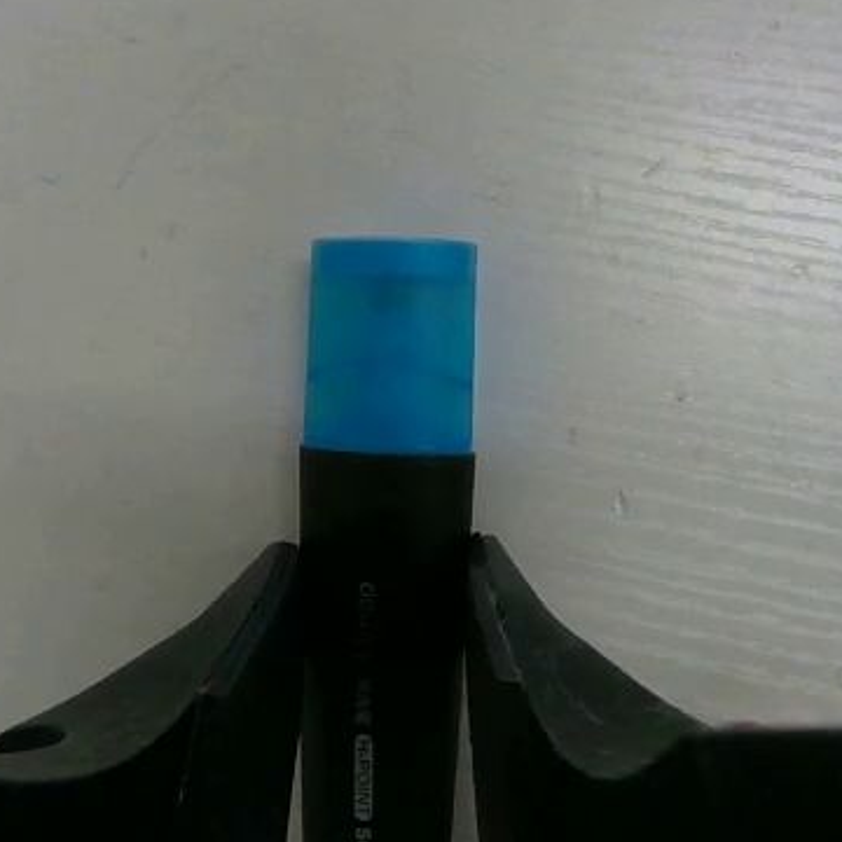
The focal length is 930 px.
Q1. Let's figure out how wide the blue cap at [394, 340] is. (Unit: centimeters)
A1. 2.5cm

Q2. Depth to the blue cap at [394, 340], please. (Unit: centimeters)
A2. 13.2cm

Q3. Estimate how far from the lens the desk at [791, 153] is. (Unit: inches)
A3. 5.7in

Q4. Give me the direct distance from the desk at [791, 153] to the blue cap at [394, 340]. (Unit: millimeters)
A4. 70mm

